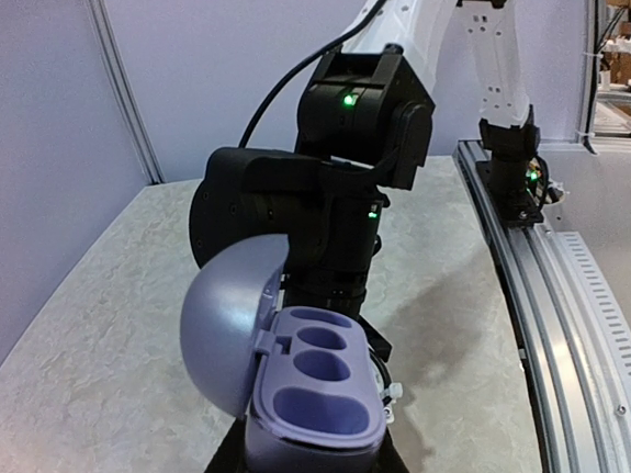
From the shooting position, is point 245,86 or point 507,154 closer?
point 507,154

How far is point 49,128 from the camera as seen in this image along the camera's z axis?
1.850 feet

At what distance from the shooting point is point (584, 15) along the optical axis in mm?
516

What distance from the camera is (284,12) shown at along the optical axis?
0.636 meters

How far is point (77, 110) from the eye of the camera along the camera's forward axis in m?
0.632

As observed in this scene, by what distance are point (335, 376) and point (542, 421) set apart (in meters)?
0.308

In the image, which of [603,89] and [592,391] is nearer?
[592,391]

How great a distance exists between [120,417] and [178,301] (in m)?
0.184

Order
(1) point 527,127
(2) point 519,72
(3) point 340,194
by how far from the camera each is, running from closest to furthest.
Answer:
(3) point 340,194, (2) point 519,72, (1) point 527,127

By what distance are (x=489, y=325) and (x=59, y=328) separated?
59.2cm

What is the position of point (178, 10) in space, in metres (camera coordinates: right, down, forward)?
(-0.284, -0.476, 0.650)

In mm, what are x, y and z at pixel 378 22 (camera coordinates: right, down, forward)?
(43, -144, 221)

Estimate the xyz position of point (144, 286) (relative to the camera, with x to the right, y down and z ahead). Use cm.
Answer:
(-25.9, 7.6, 52.2)

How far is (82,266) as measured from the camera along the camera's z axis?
60.3 centimetres

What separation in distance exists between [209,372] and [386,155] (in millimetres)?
174

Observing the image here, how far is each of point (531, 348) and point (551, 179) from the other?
14.86 inches

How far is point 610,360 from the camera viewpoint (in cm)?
28.7

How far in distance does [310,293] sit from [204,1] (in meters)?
0.687

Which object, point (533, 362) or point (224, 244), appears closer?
point (224, 244)

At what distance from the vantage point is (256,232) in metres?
0.172

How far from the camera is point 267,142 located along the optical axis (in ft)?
2.645

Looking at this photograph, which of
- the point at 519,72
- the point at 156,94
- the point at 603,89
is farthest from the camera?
the point at 603,89

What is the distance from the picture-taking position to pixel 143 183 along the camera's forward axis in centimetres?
86.7
